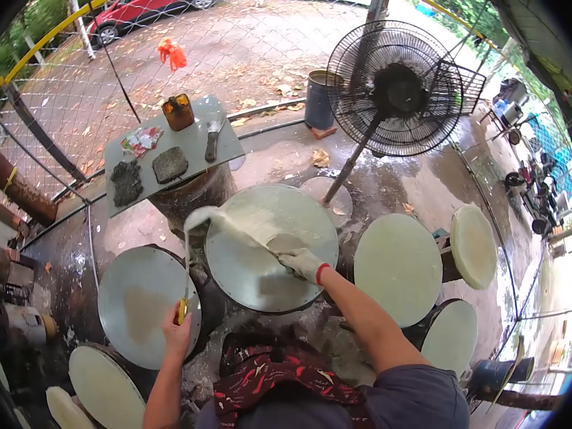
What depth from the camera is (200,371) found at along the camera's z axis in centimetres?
109.0

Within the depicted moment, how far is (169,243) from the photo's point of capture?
1391mm

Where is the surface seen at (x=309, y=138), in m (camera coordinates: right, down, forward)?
(0.210, -0.675, 1.872)

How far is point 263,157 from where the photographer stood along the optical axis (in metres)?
1.721

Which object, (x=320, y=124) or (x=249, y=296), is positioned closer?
(x=249, y=296)

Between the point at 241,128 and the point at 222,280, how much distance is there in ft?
5.128

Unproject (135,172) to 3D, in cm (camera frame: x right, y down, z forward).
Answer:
(-46.0, -13.1, 54.9)

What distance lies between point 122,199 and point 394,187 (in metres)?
1.978

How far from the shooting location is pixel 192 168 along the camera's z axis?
60.0 centimetres

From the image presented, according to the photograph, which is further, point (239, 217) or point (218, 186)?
point (218, 186)

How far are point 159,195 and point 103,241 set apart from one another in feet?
4.205

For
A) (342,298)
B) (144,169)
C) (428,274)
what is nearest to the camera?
(342,298)

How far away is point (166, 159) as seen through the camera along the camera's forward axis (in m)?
0.591

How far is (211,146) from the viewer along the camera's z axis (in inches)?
24.19

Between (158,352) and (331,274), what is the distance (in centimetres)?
52.9

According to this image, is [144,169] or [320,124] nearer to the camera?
[144,169]

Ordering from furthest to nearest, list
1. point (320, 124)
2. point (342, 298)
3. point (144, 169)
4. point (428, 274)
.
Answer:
point (320, 124) > point (428, 274) > point (144, 169) > point (342, 298)

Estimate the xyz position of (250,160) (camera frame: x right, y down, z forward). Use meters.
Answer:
(-0.279, -0.426, 1.683)

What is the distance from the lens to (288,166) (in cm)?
172.2

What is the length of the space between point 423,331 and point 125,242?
1.910m

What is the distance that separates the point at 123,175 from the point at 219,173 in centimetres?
33.3

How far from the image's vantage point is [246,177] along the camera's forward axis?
1.618 m

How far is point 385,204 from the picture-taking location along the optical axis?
173.7cm
